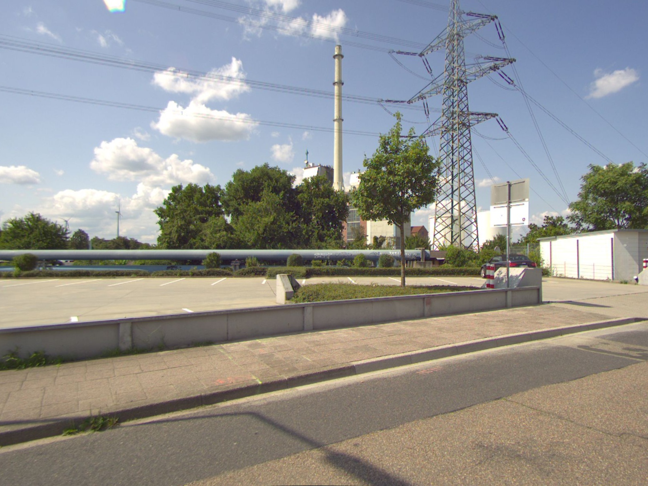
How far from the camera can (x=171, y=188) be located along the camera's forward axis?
255ft

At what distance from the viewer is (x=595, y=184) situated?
4028cm

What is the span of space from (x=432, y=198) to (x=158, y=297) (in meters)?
9.36

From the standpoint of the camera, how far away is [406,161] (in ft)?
34.0

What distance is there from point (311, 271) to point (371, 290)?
16.0m

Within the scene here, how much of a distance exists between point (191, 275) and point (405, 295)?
59.4 ft

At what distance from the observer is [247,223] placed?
40.8 meters

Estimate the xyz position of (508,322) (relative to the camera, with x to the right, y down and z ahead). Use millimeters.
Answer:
(3664, 1518, 7988)

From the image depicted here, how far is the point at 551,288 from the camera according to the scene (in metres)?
15.0

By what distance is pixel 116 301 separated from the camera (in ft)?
39.9

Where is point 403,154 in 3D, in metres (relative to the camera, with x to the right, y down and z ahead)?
(2.00, -2.15, 10.16)

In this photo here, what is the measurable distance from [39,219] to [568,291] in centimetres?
6266

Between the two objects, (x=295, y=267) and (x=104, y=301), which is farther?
(x=295, y=267)

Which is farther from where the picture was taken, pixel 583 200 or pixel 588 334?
pixel 583 200

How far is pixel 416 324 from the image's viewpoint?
7.63 meters

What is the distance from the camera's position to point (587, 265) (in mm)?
23387

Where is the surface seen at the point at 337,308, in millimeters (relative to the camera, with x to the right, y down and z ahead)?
(266, 1193, 7620)

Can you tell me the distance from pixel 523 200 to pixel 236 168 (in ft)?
216

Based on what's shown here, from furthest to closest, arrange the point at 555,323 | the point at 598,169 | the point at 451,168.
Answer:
the point at 451,168 → the point at 598,169 → the point at 555,323

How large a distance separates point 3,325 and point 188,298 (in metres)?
5.28

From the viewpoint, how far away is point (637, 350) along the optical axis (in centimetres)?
625

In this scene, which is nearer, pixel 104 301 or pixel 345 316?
pixel 345 316

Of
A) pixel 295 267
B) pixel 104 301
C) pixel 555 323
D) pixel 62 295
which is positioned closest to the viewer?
pixel 555 323
